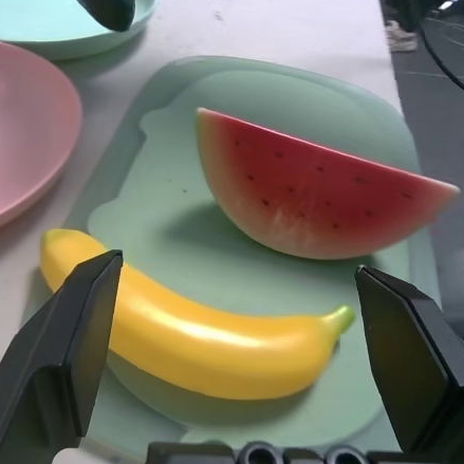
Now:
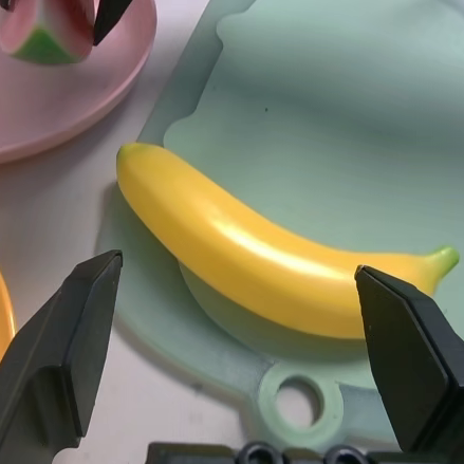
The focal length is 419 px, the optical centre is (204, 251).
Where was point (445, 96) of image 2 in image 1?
hidden
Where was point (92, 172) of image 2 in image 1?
[19, 258]
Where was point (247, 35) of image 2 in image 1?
[167, 128]
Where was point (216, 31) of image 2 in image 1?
[139, 125]
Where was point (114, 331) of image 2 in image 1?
hidden
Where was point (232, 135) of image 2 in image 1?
[151, 216]
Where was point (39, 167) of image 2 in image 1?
out of view
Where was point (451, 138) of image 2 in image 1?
hidden
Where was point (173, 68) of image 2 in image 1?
[99, 159]
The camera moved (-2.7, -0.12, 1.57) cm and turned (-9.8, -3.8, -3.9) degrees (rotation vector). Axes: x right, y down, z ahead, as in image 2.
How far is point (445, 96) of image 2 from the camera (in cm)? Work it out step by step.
Same point in image 1: hidden, so can't triangulate
Depth by eye: about 25.1 cm
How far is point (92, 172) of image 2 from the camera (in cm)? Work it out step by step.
Same point in image 1: (19, 258)
Lens distortion: small
Without the rotation = (19, 258) rotated by (9.8, 3.8, 3.9) degrees = (51, 175)
Shift in x = 51 - 92 = -41 px
Pixels from centre = 51 - 204 = -153 px
Depth = (focal length * move right - pixels from centre * move ahead) / shift = (419 * (-2.7) - (-153) * 1.57) / (-41) = (-1131.3 - (-240.21)) / (-41) = -891.09 / (-41) = 21.7 cm
